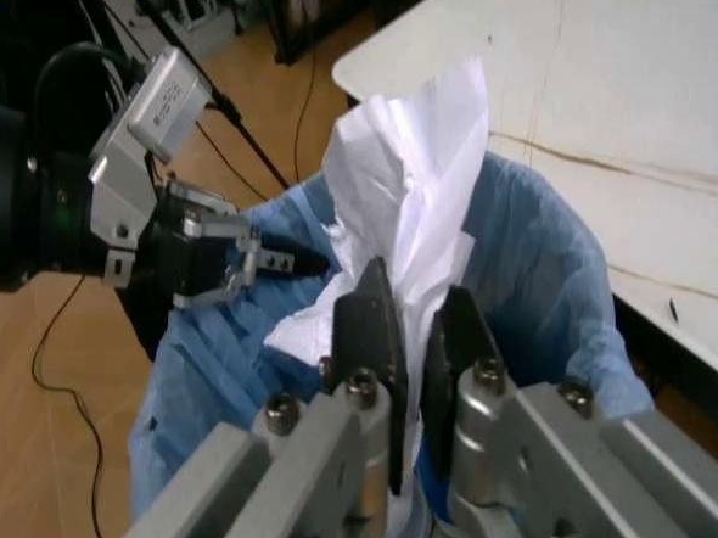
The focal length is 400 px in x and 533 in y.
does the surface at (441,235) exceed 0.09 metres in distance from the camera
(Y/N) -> Y
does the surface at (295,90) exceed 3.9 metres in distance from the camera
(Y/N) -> N
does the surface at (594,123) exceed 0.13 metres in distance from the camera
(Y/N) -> Y
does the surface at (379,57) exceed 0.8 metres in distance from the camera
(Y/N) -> N
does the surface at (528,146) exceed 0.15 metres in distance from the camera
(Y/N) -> Y
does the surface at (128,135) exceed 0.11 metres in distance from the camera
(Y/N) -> Y
